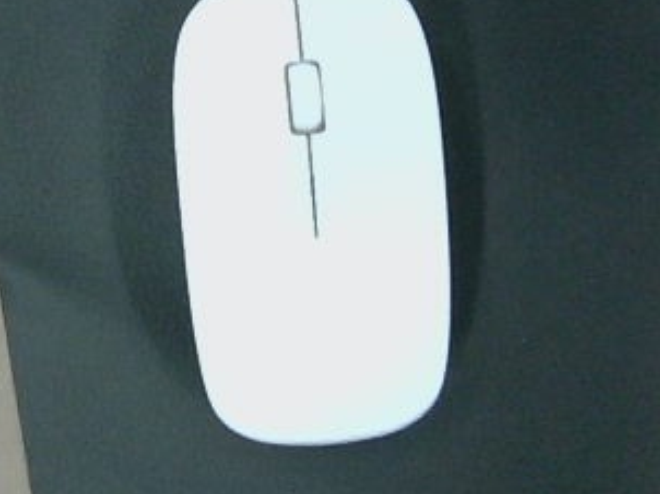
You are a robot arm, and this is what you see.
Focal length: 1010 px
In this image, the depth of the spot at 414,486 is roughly 0.269 m.
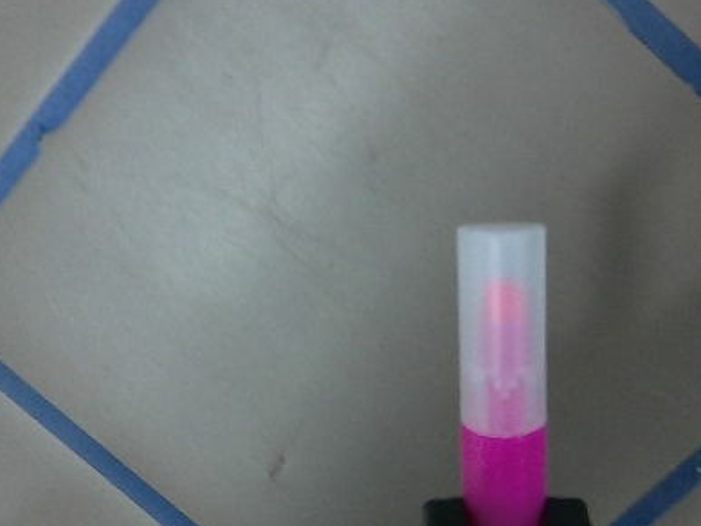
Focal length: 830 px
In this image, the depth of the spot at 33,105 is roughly 0.288 m.
